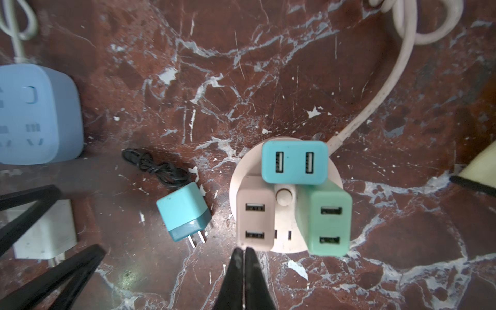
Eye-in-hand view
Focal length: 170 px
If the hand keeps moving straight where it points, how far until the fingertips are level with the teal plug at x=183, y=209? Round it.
The teal plug at x=183, y=209 is 0.07 m ahead.
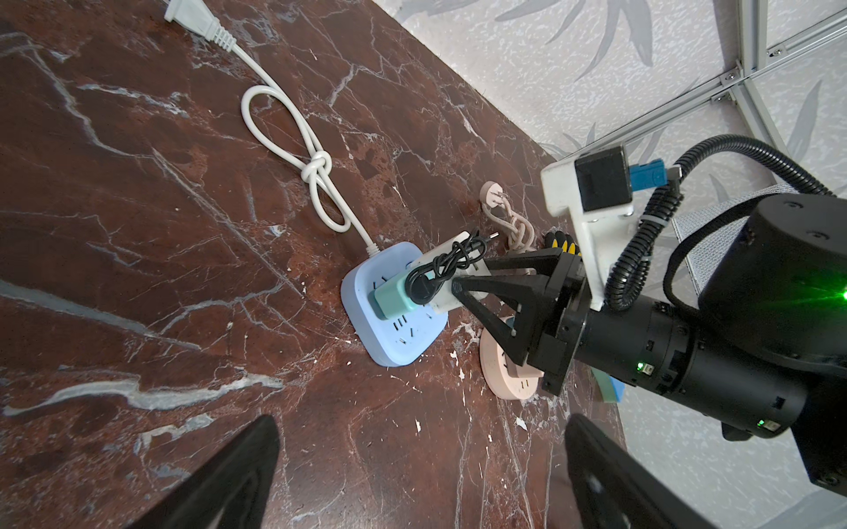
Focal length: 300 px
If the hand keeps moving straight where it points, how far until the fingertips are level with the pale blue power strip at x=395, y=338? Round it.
The pale blue power strip at x=395, y=338 is 0.15 m ahead.
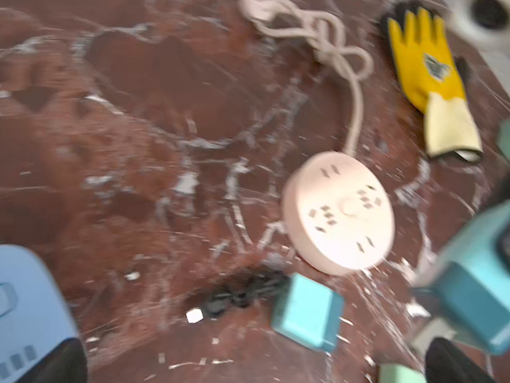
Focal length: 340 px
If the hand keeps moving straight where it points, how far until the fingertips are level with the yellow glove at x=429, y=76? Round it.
The yellow glove at x=429, y=76 is 0.37 m ahead.
